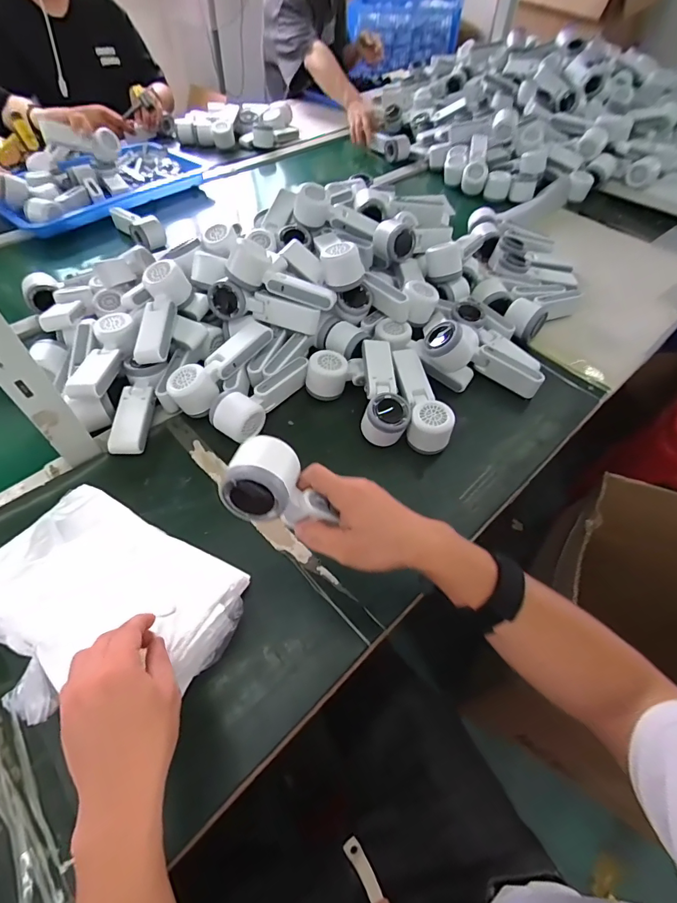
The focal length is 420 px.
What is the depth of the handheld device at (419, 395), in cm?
60.5
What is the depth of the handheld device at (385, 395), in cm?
60.9
